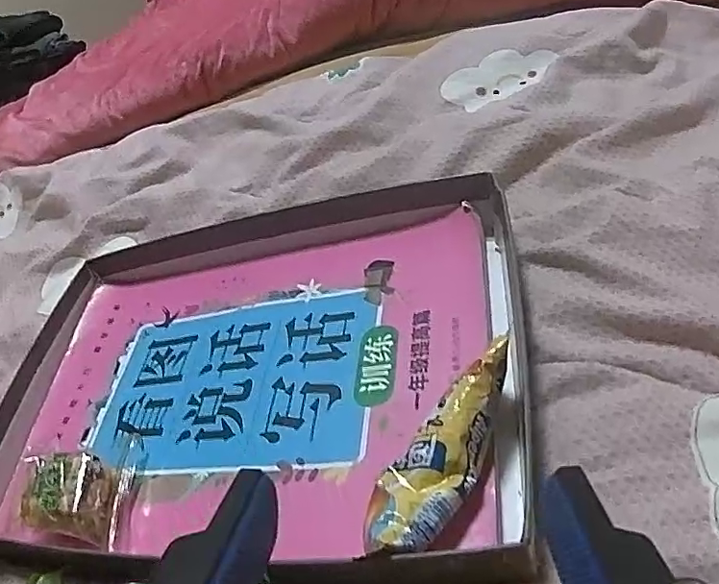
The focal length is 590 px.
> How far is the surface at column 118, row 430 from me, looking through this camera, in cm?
about 30.9 cm
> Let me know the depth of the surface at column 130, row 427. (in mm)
about 307 mm
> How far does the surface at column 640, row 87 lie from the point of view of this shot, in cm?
about 39.4 cm
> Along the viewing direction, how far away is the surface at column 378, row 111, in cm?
about 45.5 cm
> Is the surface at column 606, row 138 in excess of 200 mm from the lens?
yes
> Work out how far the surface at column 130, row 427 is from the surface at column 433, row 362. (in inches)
about 6.8 in
